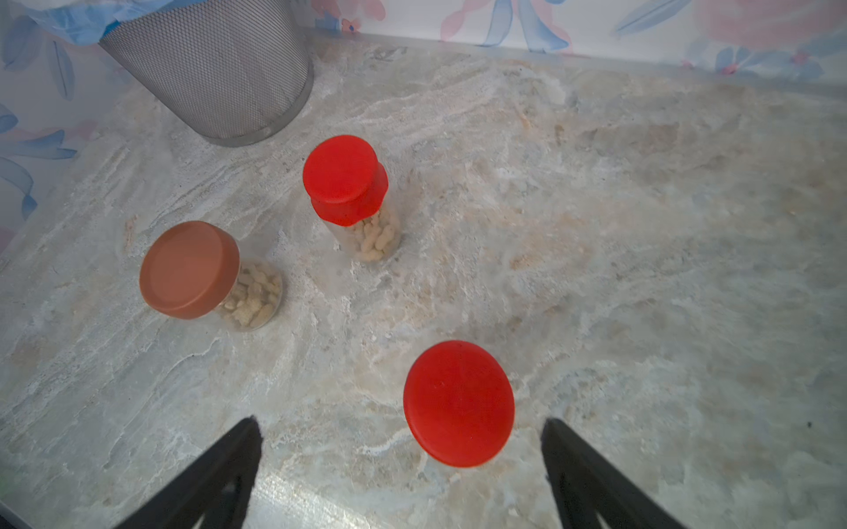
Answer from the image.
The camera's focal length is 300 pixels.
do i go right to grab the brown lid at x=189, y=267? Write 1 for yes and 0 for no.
0

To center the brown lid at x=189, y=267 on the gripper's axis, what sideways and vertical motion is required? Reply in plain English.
Aligning the claw with the brown lid at x=189, y=267 in the gripper frame takes 19.1 cm to the left and 3.1 cm down.

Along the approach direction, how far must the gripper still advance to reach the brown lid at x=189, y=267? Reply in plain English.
Measured along the approach axis, the fingertips are short of the brown lid at x=189, y=267 by 16.9 cm.

